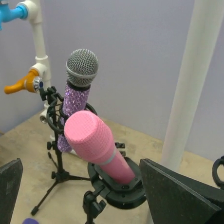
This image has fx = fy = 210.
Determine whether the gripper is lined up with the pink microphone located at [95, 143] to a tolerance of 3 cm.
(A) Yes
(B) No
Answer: B
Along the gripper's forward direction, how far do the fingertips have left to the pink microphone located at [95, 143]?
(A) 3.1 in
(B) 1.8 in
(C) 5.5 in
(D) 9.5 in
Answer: B
